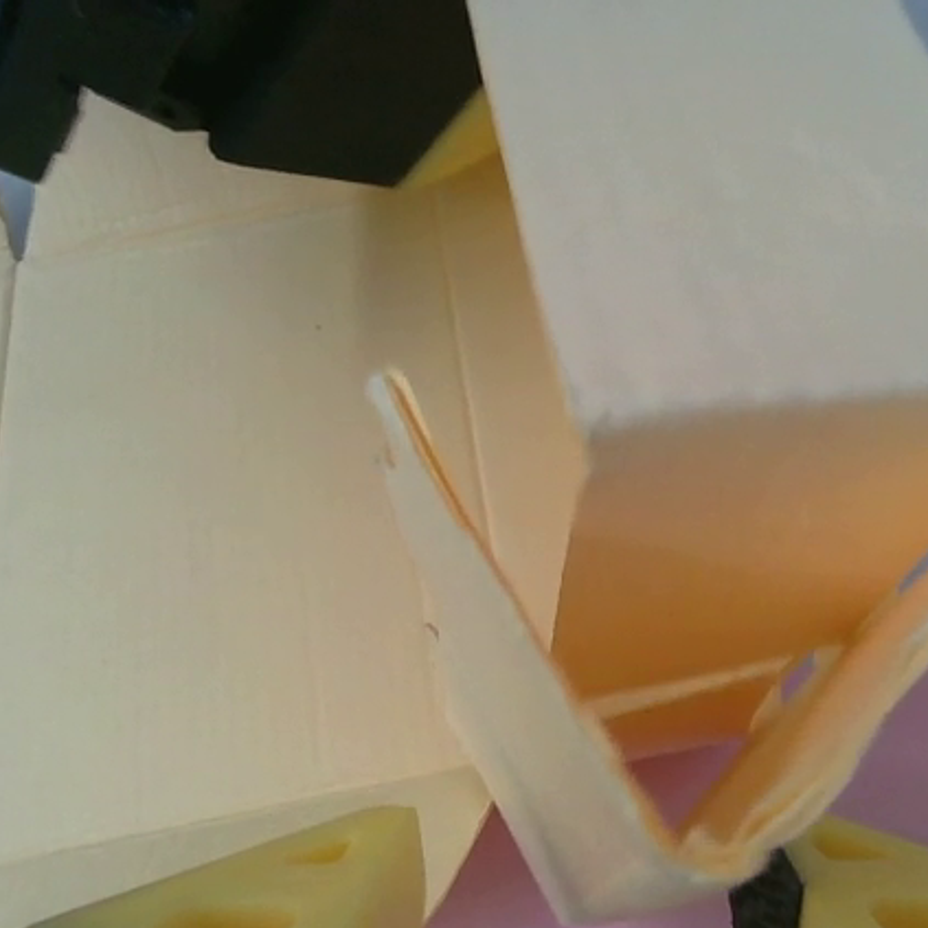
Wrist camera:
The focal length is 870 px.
Tell me the sideways offset of the paper box at (733, 389) relative to the end effector. Best guess: 1.0cm right.
From the gripper's perspective, how far above or below its aim is the paper box at (733, 389)? Approximately 5.5cm up.
